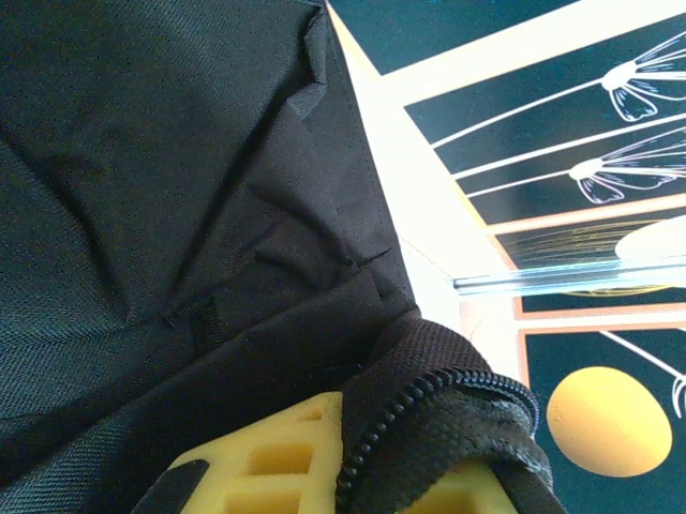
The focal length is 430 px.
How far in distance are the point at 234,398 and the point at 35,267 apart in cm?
8.8

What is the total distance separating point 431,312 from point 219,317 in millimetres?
565

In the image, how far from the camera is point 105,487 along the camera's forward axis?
13.4 centimetres

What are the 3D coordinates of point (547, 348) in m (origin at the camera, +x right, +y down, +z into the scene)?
(0.392, 0.170, 0.802)

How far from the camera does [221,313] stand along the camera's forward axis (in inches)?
7.06

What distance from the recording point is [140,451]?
0.14 meters

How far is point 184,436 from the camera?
6.21 inches

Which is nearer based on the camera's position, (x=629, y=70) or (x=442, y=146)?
(x=629, y=70)

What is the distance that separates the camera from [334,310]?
0.22 m

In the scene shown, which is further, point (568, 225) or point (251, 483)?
point (568, 225)

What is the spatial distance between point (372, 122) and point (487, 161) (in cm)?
14.3

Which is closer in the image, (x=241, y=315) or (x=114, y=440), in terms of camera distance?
(x=114, y=440)

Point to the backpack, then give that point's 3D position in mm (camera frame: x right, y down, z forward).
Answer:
[162,214], at (-68, -17, 160)

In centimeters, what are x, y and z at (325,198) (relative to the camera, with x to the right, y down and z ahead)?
(-0.8, -3.2, 22.3)

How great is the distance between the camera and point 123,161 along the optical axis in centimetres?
14.9

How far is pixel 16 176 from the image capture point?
0.398 feet

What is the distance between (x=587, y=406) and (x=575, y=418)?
31 millimetres

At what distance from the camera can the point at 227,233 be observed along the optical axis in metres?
0.18
